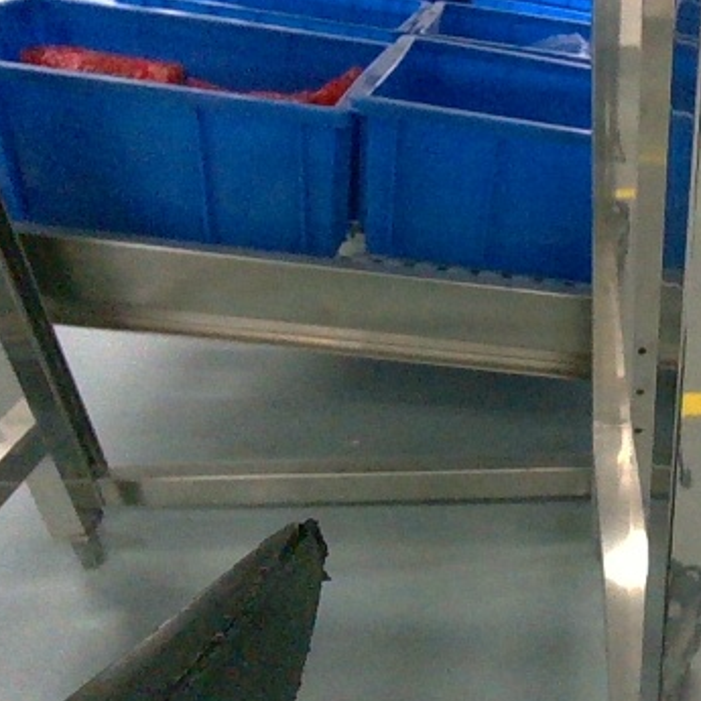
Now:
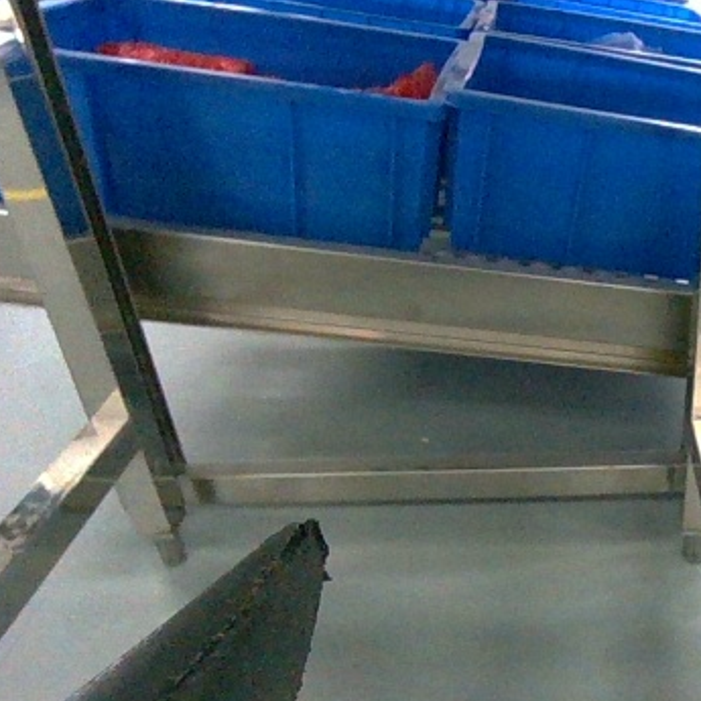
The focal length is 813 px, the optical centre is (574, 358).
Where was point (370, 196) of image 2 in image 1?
[282, 200]
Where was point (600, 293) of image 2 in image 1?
[511, 296]
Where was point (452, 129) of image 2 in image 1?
[361, 134]
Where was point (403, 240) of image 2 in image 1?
[318, 245]
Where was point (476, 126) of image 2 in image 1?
[383, 133]
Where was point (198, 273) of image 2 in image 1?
[107, 278]
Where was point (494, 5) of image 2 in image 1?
[441, 6]
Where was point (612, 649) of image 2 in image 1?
[519, 650]
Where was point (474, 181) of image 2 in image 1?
[385, 185]
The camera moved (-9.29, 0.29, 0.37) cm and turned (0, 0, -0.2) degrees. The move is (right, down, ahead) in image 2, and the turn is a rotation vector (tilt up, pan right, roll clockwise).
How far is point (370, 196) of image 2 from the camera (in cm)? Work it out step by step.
In image 1: (282, 200)
Lens distortion: small
Without the rotation = (282, 200) rotated by (0, 0, 0.2) degrees = (283, 199)
Parallax in x = 283 - 370 = -87 px
Pixels from centre = 283 - 574 = -291 px
Depth = (focal length * move right - pixels from centre * move ahead) / parallax = (813 * (-9.29) - (-291) * 0.37) / (-87) = (-7552.77 - (-107.67)) / (-87) = -7445.1 / (-87) = 85.6 cm
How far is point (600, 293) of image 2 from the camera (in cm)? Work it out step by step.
In image 1: (511, 296)
Lens distortion: small
Without the rotation = (511, 296) rotated by (0, 0, 0.2) degrees = (511, 296)
Parallax in x = 511 - 600 = -89 px
Pixels from centre = 511 - 574 = -63 px
Depth = (focal length * move right - pixels from centre * move ahead) / parallax = (813 * (-9.29) - (-63) * 0.37) / (-89) = (-7552.77 - (-23.31)) / (-89) = -7529.46 / (-89) = 84.6 cm
